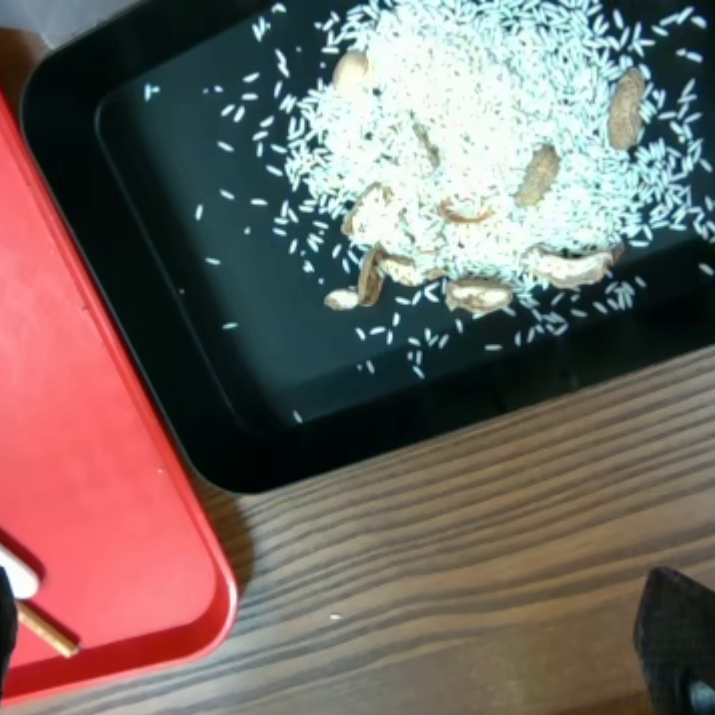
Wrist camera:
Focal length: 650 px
Distance the end effector must still advance to draw level with the black tray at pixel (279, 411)? 19.4 centimeters
Horizontal alignment with the black tray requires moving which way, left or right? left
